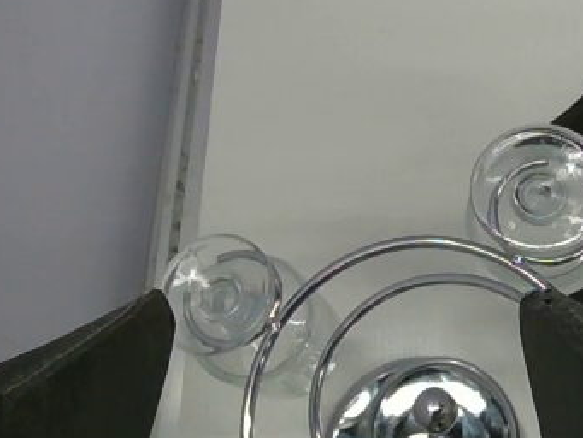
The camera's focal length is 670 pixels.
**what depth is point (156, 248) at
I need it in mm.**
601 millimeters

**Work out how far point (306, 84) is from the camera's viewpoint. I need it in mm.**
606 millimeters

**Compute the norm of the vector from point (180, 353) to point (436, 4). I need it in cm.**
38 centimeters

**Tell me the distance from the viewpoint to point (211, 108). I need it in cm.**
62 centimeters

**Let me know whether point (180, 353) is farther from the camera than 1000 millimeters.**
no

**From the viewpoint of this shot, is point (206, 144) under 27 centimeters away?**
no

